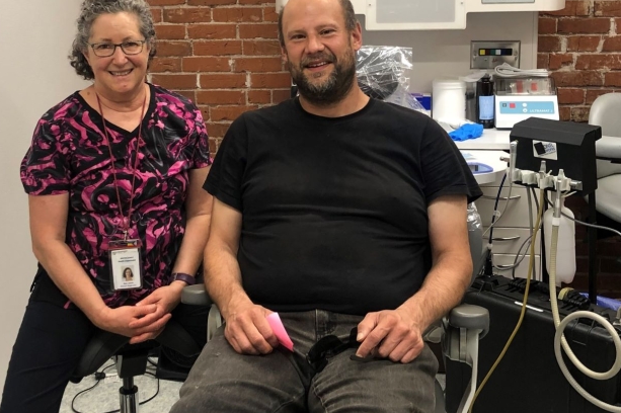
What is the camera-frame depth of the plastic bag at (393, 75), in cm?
248.4
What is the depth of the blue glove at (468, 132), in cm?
251.8
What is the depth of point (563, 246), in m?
2.32
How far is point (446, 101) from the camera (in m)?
2.75
